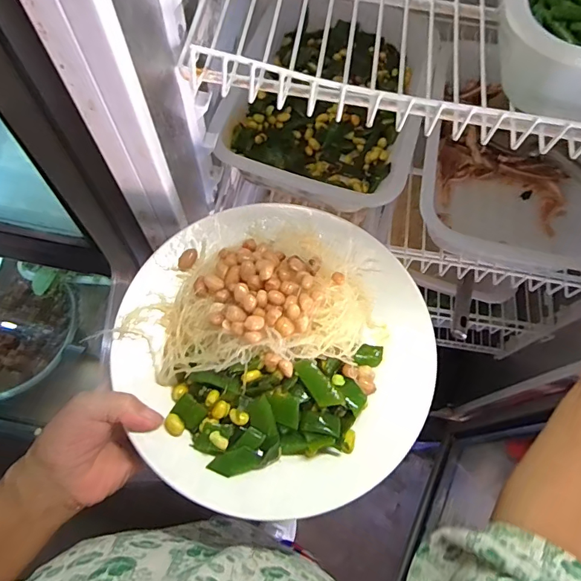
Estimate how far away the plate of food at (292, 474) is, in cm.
33.8
